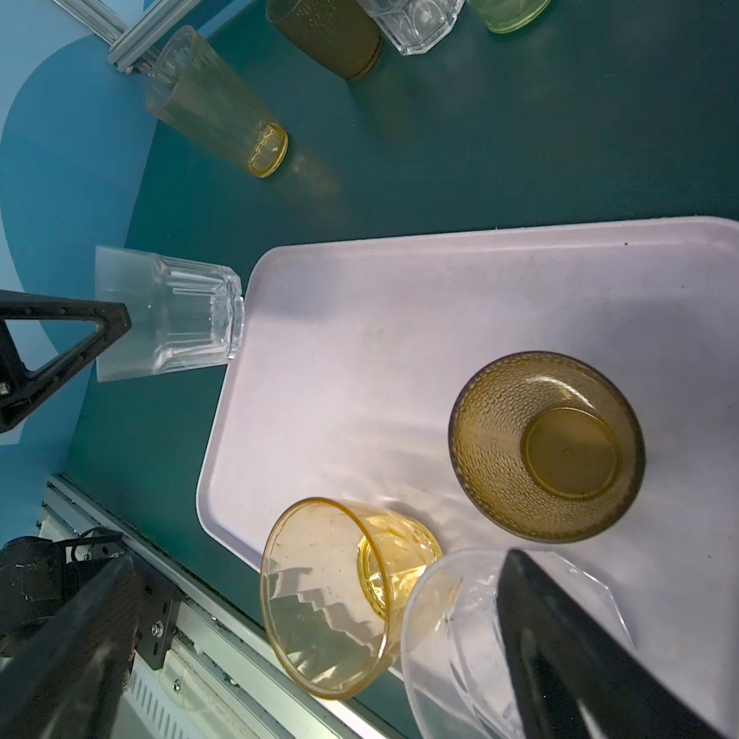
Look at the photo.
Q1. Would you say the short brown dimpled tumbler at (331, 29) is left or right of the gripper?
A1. right

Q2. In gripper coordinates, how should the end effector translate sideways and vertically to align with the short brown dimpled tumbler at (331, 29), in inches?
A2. right 1.0 in, then up 6.0 in

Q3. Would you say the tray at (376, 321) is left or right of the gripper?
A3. right

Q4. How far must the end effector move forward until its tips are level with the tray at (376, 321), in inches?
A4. approx. 9.7 in

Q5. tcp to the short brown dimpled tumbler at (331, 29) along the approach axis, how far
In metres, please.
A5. approx. 0.390 m

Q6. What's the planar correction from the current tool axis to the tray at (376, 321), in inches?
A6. right 2.3 in, then down 2.1 in

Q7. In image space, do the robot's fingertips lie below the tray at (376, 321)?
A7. yes

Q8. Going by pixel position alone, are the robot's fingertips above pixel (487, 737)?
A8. yes

